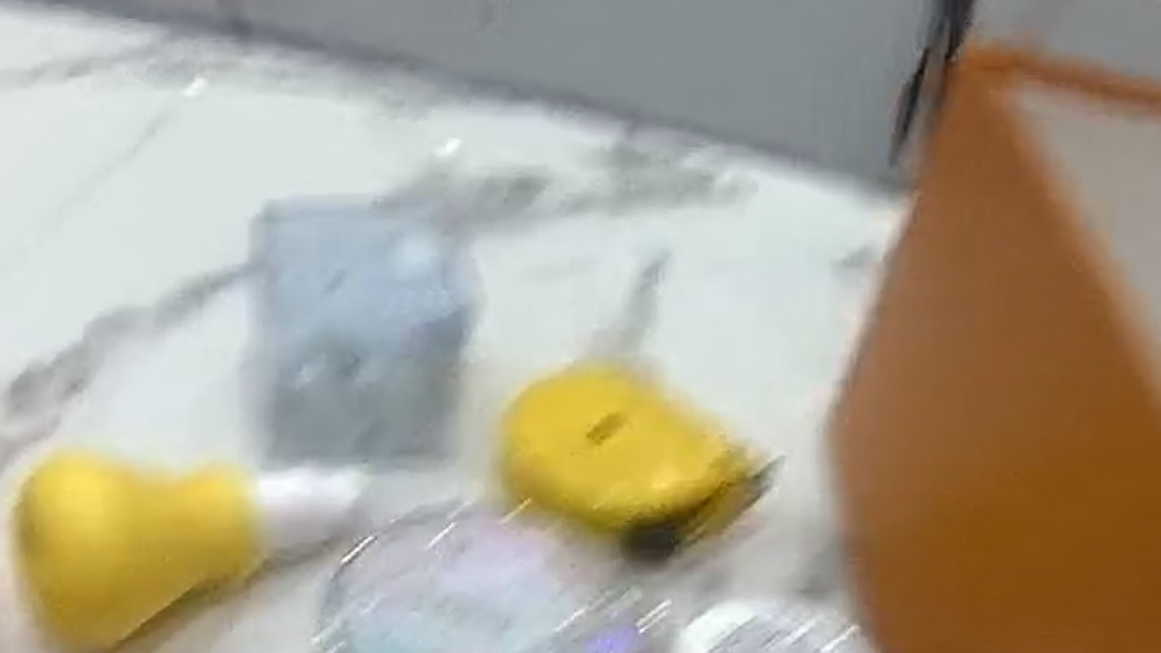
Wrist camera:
If this camera image were flipped horizontally once, which side of the yellow tape measure would the yellow bulb-shaped toy be on: right or left?
Right.
Moving a pointer rightward across the image, is the grey-blue cube at (361, 332) reached after the yellow tape measure?
No.
If a divider were set up midway between the yellow bulb-shaped toy and the grey-blue cube at (361, 332), which compartment would the yellow bulb-shaped toy end up in, from the camera's view: left or right?
Left.
